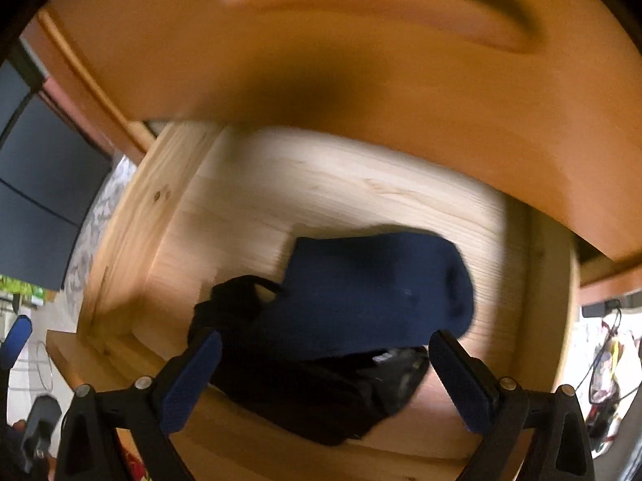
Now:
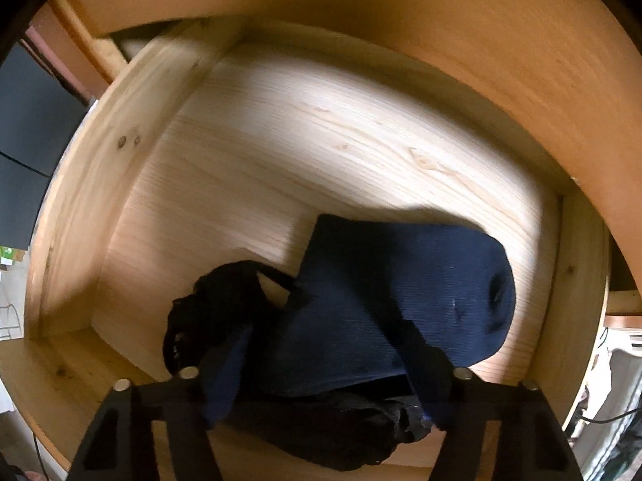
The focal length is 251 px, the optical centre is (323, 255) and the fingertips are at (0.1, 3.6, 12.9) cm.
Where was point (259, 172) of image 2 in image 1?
[254, 213]
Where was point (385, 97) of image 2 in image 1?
[347, 146]
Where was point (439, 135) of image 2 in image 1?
[394, 164]
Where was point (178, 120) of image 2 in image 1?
[195, 179]
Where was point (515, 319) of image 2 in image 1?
[483, 308]
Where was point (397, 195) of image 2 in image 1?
[359, 218]
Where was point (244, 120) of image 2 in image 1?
[240, 176]
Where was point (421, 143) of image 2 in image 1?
[378, 174]
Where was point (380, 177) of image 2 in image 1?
[344, 206]
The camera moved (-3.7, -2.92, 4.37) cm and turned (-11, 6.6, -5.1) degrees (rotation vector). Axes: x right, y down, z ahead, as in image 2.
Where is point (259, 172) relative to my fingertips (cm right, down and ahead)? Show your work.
Match in image 1: (254, 213)
Lens distortion: small
With the camera's turn undone = (254, 213) rotated by (11, -6.6, 5.1) degrees = (223, 150)
Shift in x = 223 - 259 = -36 px
Pixels from centre = 223 - 323 = -100 px
Depth = (focal length * move right - pixels from centre * move ahead) / shift = (251 * (-3.7) - (-100) * 4.37) / (-36) = (-928.7 - (-437)) / (-36) = -491.7 / (-36) = 13.7 cm
Right of the camera ~ -3.7 cm
Down from the camera ~ -4.8 cm
From the fingertips = (right, down, depth) - fingertips = (-3.7, -4.8, 13.7) - (0.1, 3.6, 12.9) = (-3.8, -8.4, 0.8) cm
Between the fingers? no
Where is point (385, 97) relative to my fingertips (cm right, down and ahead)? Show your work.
Match in image 1: (347, 146)
Lens distortion: too large to triangulate
Depth by eye ~ 15.2 cm
Right of the camera ~ 4.5 cm
Down from the camera ~ -11.5 cm
From the fingertips = (right, down, depth) - fingertips = (4.5, -11.5, 15.2) - (0.1, 3.6, 12.9) = (4.4, -15.1, 2.3) cm
Between the fingers? no
